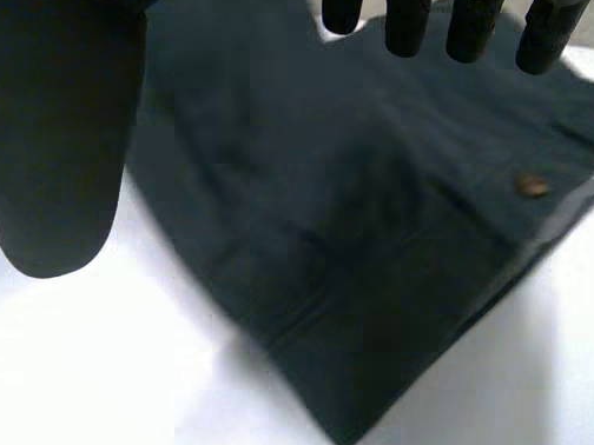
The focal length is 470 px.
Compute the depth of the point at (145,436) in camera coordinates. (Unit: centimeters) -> I'd say 34.9 cm.
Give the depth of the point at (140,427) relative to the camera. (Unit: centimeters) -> The point at (140,427) sits about 35.3 cm away.
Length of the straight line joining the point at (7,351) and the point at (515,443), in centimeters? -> ~41.2 cm
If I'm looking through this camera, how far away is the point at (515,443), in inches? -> About 12.1 in from the camera.
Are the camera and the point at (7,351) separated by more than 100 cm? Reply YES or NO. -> NO
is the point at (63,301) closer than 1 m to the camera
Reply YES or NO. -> YES
